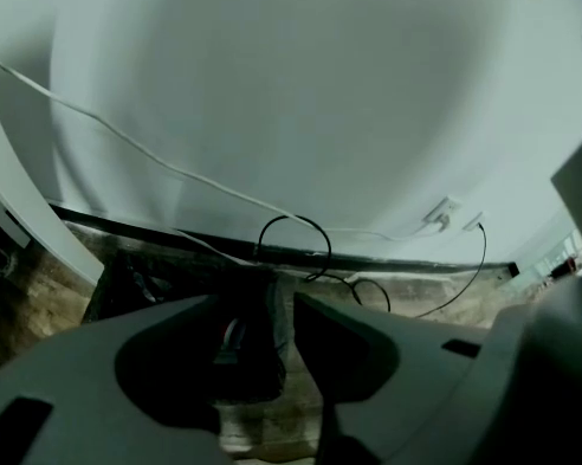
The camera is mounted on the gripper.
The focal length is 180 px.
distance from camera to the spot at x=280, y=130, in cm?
I'd estimate 25.0 cm.
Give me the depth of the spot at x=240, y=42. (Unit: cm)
It's about 14.0 cm away.
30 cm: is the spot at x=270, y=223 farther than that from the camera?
Yes.
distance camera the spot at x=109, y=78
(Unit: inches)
4.8 in.
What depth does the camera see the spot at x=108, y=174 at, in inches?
Looks like 10.3 in.
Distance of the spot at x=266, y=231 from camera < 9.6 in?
No.
